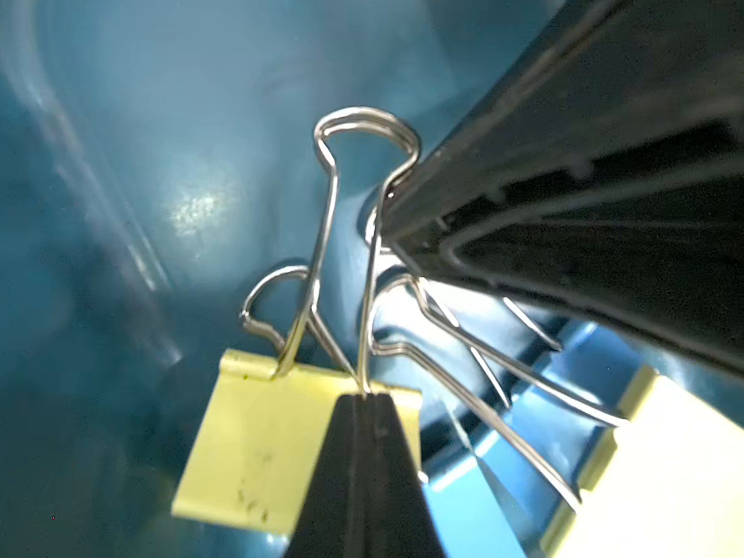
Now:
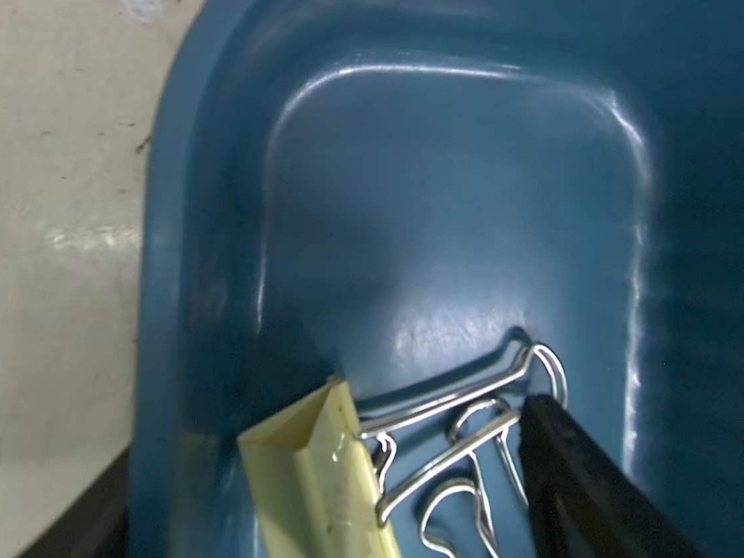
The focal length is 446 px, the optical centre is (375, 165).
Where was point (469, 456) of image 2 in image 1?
[371, 240]
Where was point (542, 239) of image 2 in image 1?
out of view
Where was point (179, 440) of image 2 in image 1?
on the gripper
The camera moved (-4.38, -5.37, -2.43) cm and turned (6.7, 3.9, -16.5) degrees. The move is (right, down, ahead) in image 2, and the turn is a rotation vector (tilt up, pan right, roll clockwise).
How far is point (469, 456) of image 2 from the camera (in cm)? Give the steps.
In image 1: (371, 240)
Lens distortion: small, but non-square pixels can throw off triangulation
Depth ≈ 13.5 cm
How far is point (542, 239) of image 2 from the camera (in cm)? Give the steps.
In image 1: out of view, so can't triangulate
Depth ≈ 14.1 cm
